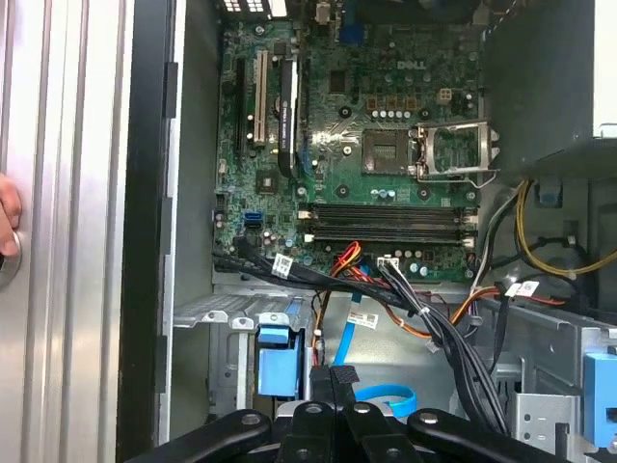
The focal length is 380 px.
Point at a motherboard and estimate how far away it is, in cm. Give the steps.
Position in the image: (366, 145)
Edges: (218, 142), (481, 155)
Span in the image = sqrt((481 - 218)**2 + (155 - 142)**2) = 263 px
Physical span ~ 24.4 cm
Depth = focal length * physical span / span in the image = 380 * 24.4 / 263 = 35.3 cm
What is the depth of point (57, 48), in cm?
39.7
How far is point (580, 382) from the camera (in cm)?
20.8
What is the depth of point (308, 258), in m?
0.357
